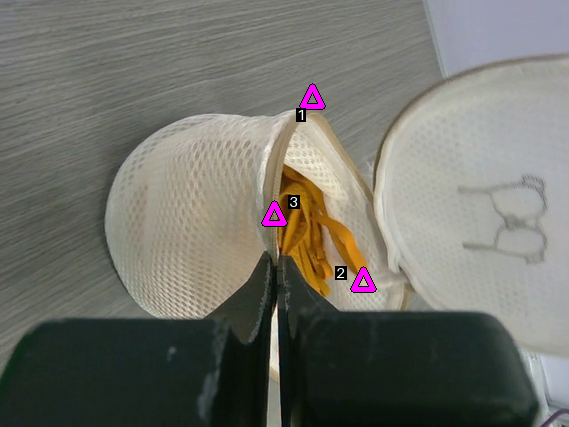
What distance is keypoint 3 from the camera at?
Roughly 151mm from the viewpoint.
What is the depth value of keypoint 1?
I'd say 348mm.
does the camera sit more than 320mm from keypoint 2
No.
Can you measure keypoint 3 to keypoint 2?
About 111mm, straight-line.
